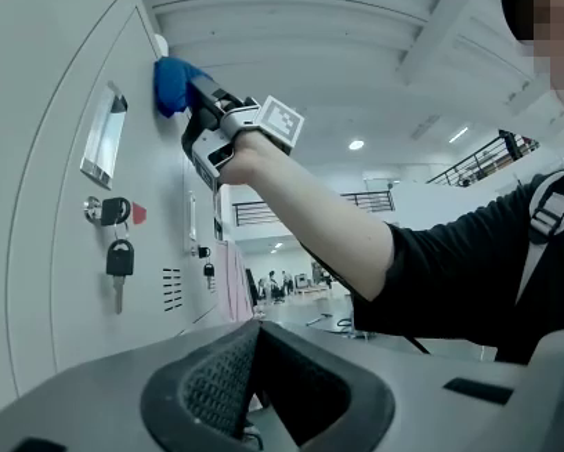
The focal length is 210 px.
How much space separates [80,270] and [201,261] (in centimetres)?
36.3

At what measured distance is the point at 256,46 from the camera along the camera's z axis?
44.25 inches

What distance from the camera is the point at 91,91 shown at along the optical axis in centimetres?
11.3

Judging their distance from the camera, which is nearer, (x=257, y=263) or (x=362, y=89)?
(x=362, y=89)

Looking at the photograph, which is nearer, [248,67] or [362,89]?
[248,67]

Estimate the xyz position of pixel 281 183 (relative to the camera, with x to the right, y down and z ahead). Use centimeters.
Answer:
(0.0, -5.0, 24.0)

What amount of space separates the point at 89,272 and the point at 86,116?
124mm

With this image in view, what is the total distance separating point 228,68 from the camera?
1.233m

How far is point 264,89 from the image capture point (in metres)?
1.379

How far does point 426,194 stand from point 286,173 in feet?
24.934

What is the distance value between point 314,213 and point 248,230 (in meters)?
6.236

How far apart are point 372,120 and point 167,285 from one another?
5761 mm

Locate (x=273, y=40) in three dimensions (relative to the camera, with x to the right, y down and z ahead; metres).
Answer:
(-0.029, -1.221, 1.102)

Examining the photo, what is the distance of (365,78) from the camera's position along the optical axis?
1360 millimetres

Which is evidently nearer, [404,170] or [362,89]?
[362,89]

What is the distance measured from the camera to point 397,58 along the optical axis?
4.002 feet

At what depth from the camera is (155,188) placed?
248 mm

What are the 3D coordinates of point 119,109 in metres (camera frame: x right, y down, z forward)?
(-0.163, -0.120, 0.158)

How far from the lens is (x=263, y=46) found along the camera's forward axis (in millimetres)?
1131

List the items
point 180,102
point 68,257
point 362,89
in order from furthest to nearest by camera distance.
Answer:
point 362,89, point 180,102, point 68,257

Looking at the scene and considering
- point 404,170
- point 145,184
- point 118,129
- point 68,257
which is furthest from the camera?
point 404,170

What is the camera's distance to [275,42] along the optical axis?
43.78 inches
